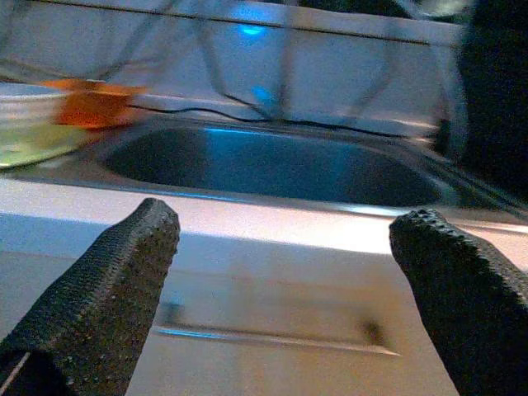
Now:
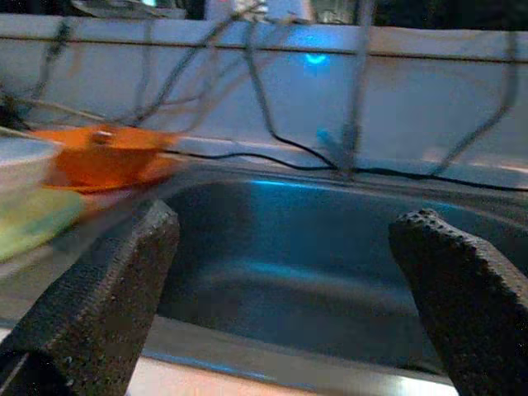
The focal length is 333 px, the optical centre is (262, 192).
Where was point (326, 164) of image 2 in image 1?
[262, 117]
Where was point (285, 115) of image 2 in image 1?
[230, 75]
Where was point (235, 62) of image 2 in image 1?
[188, 29]
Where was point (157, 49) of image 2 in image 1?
[116, 13]
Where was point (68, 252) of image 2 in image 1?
[82, 160]
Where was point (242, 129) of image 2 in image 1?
[195, 87]
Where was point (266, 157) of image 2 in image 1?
[215, 111]
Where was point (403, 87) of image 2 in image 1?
[320, 55]
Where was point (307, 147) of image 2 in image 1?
[248, 103]
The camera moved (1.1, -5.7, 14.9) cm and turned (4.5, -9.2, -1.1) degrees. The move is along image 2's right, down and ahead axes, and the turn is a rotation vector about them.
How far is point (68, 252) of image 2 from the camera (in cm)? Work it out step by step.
Same point in image 1: (82, 160)
Lens distortion: small
Corrected for the turn = (82, 160) rotated by (-4.5, 9.2, 1.1) degrees = (147, 185)
Disparity in x = 147 - 68 = 79 px
Pixels from centre = 147 - 262 = -115 px
Depth = (focal length * move right - pixels from centre * move ahead) / disparity = (333 * 1.1 - (-115) * 14.9) / 79 = (366.3 - (-1713.5)) / 79 = 2079.8 / 79 = 26.3 cm
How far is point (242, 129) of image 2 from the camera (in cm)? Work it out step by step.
Same point in image 1: (195, 87)
Lens distortion: small
Corrected for the turn = (195, 87) rotated by (-4.5, 9.2, 1.1) degrees = (252, 116)
Disparity in y = 116 - 129 = -13 px
Pixels from centre = 116 - 192 = -76 px
Depth = (focal length * move down - pixels from centre * move ahead) / disparity = (333 * (-5.7) - (-76) * 14.9) / (-13) = (-1898.1 - (-1132.4)) / (-13) = -765.7 / (-13) = 58.9 cm
